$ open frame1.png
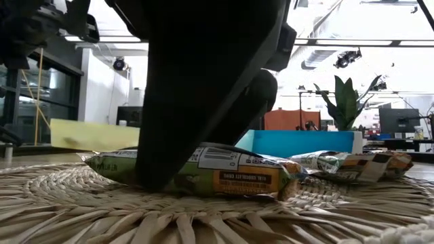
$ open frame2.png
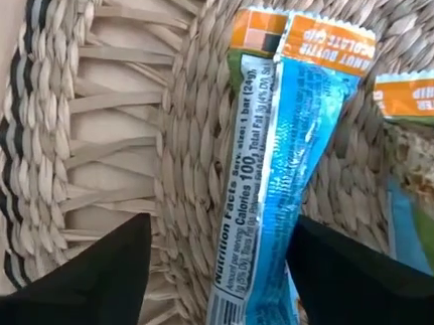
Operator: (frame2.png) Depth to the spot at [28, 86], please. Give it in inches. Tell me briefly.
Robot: The depth of the spot at [28, 86] is 4.8 inches.
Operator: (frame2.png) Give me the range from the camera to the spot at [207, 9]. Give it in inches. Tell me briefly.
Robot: The scene depth at the spot at [207, 9] is 4.6 inches.
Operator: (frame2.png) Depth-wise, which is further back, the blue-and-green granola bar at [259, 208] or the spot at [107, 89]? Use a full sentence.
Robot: Out of the blue-and-green granola bar at [259, 208] and the spot at [107, 89], the one further from the camera is the spot at [107, 89].
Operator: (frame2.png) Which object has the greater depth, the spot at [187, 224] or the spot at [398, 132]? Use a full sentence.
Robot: Depth comparison of the spot at [187, 224] and the spot at [398, 132]: the farther is the spot at [187, 224].
